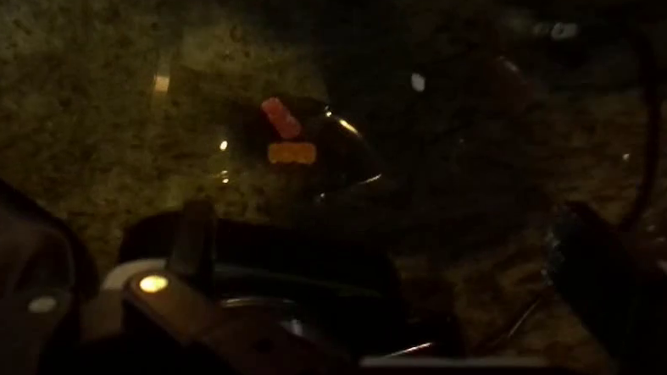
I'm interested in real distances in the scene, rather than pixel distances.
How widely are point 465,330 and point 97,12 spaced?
1.179 ft

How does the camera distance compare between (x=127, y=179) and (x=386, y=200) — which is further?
(x=386, y=200)

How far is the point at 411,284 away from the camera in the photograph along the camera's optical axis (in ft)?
1.526

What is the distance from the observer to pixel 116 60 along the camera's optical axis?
12.90 inches

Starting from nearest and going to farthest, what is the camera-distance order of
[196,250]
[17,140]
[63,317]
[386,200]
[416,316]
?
1. [63,317]
2. [196,250]
3. [17,140]
4. [386,200]
5. [416,316]

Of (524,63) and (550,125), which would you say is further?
(550,125)

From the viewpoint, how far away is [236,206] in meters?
0.402

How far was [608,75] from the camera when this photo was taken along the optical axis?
0.381 meters

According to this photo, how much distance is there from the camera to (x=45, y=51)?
31.8 centimetres

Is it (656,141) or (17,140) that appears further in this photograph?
(656,141)

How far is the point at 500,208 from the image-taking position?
432 millimetres

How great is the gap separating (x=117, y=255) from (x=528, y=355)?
1.106 feet

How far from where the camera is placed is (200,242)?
133 millimetres

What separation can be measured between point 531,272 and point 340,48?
0.237m

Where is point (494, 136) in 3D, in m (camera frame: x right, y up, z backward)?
(0.098, 0.032, -0.395)

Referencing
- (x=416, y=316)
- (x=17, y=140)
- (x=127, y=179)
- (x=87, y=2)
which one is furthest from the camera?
(x=416, y=316)

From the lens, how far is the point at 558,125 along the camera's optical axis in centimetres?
39.8

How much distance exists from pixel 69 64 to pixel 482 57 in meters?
0.230

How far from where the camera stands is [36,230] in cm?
37.4

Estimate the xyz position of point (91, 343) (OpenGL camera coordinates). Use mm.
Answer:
(-43, -28, -108)

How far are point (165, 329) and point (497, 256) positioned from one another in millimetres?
387

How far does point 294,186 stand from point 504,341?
23.4 cm

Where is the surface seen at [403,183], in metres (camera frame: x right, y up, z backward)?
(0.044, 0.003, -0.406)
